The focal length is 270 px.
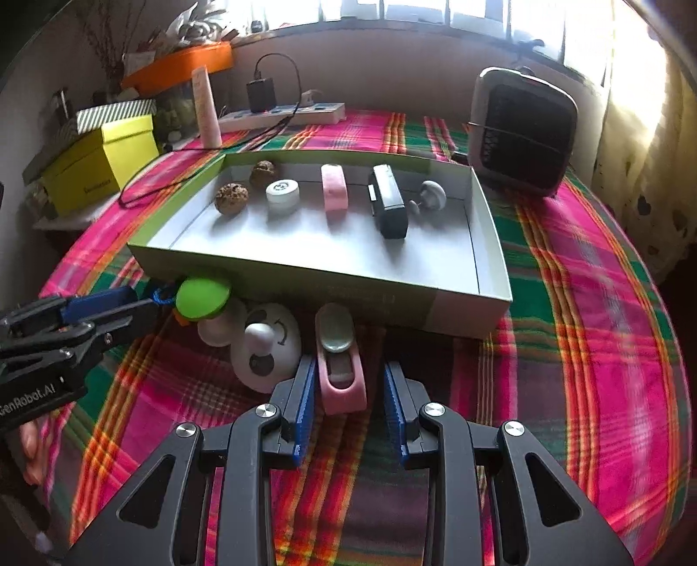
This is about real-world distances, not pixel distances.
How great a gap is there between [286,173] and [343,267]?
0.133 metres

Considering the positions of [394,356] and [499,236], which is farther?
[499,236]

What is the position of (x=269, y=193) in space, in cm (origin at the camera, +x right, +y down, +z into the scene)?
(-6.1, -7.9, 19.8)

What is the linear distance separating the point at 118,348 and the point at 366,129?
0.411m

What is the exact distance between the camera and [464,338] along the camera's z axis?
5.32 inches

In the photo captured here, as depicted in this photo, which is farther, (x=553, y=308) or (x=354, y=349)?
(x=553, y=308)

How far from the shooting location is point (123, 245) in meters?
0.208

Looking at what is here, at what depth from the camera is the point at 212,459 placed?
0.061 meters

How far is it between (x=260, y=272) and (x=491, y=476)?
5.11 inches

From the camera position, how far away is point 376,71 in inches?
17.13

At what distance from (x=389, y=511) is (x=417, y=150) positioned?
346 mm

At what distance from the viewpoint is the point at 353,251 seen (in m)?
0.179

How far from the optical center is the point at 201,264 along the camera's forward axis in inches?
5.34

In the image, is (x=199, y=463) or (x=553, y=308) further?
(x=553, y=308)

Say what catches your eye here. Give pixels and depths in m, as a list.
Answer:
- green disc [203, 297]: 0.121 m
- pink clip [334, 187]: 0.193 m
- shallow white tray [488, 244]: 0.148 m
- small white knob [432, 195]: 0.191 m

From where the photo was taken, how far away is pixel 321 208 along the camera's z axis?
8.32 inches

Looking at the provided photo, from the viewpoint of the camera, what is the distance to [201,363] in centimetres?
13.1

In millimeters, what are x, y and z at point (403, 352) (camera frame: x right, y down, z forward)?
(29, 31, 133)
